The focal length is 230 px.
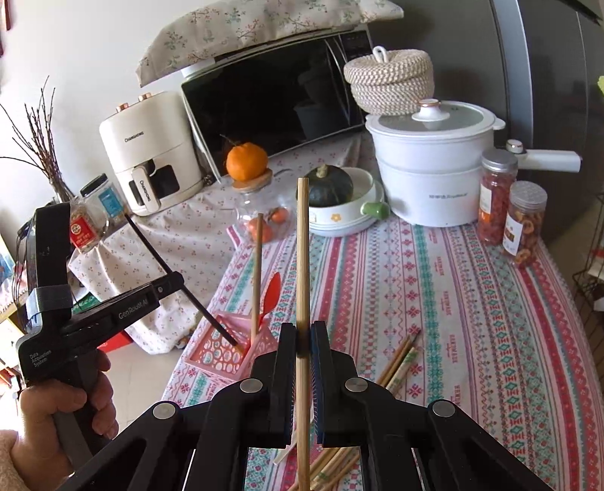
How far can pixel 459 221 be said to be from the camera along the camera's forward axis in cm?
42.7

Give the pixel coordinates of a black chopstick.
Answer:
(165, 266)

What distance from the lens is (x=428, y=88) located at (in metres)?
0.40

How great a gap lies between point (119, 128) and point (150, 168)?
0.14m

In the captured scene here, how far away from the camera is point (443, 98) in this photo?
0.62m

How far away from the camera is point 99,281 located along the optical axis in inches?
26.46

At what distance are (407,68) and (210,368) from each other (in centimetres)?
50.9

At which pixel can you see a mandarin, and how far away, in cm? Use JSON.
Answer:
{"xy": [246, 160], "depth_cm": 50.1}

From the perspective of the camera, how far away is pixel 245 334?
32.2 cm

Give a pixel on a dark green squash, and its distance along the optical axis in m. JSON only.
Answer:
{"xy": [328, 187], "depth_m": 0.486}

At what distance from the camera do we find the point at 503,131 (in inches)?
19.03

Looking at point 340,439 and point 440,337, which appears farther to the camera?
point 440,337

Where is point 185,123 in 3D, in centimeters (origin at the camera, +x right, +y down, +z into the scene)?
(-31.1, -34.7, 63.7)

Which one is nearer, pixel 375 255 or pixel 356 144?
pixel 375 255

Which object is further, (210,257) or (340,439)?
(210,257)

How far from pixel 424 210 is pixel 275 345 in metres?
0.33

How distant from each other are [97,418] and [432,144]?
486 millimetres

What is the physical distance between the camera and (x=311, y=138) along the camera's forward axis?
0.64 metres

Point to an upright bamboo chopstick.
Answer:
[257,272]

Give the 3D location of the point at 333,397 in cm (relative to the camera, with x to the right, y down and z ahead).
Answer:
(0.9, 4.4, 7.7)

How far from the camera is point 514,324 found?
279mm

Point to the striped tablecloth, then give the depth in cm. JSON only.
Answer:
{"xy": [434, 287], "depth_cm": 37.4}

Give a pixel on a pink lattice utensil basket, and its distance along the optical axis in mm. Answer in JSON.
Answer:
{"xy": [227, 351], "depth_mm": 322}
